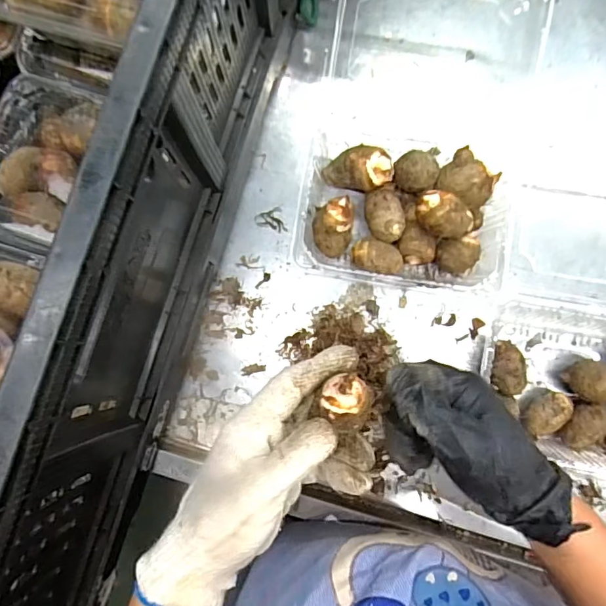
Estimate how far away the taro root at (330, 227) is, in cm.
41.9
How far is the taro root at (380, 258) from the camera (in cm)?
42.3
